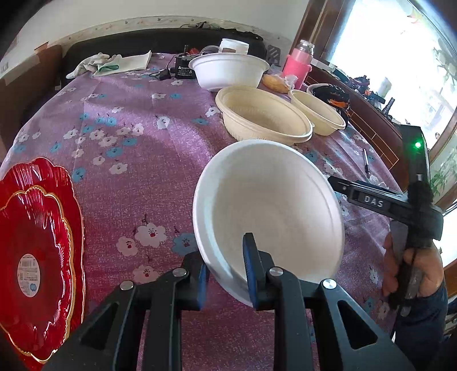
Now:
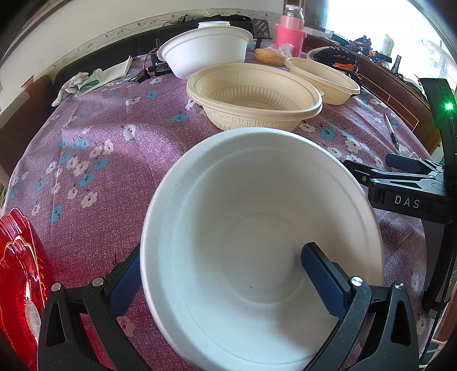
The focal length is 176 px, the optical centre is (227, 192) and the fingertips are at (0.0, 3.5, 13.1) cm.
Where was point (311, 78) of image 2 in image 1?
[307, 111]
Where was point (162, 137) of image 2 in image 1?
[194, 134]
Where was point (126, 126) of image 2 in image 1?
[160, 117]
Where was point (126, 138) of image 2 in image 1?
[158, 127]
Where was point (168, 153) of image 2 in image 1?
[198, 148]
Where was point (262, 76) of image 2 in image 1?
[270, 102]
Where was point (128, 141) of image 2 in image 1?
[160, 130]
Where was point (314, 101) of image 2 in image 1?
[306, 130]
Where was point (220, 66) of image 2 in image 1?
[240, 87]
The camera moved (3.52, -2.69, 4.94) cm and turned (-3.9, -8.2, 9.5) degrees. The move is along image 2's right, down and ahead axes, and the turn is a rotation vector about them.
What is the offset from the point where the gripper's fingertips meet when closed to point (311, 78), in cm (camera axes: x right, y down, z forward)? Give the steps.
In image 1: (307, 111)
Lens distortion: too large to triangulate
Depth by eye ≈ 19.8 cm
Right of the camera ≈ 12.3 cm
Down from the camera ≈ -16.8 cm
From the fingertips = (right, down, depth) - fingertips = (12.3, -16.8, 19.8) - (0.0, 3.5, 13.1) = (12.3, -20.3, 6.7) cm
Between the fingers? no
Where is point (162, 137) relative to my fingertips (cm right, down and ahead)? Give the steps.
In image 1: (194, 134)
Lens distortion: small
Corrected for the turn = (194, 134) rotated by (3.9, 8.2, -9.5) degrees = (209, 126)
Shift in x = 209 - 162 = 47 px
Pixels from centre = 209 - 227 = -18 px
Depth = (focal length * move right - pixels from centre * move ahead) / shift = (176 * 3.52 - (-18) * 4.94) / 47 = (619.52 - (-88.92)) / 47 = 708.44 / 47 = 15.1 cm
Right of the camera ≈ -6.1 cm
Down from the camera ≈ -5.1 cm
From the fingertips = (right, down, depth) - fingertips = (-6.1, -5.1, 15.1) - (0.0, 3.5, 13.1) = (-6.1, -8.6, 2.0) cm
Between the fingers? no
